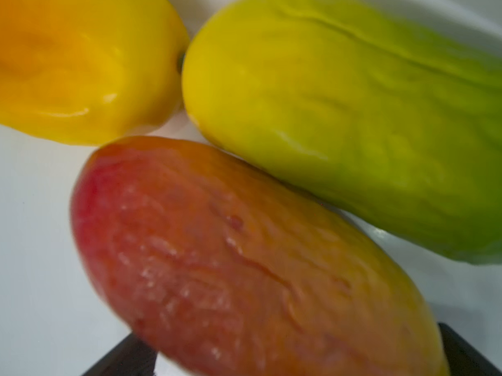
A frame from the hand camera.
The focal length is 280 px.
- I'm teleoperating. How do I nudge the gripper in its own frame to get to the smooth orange mango @ x=47, y=46? Answer in millimeters. Digits only. Use signs: + is right and up and forward.
= (-75, 84, 28)
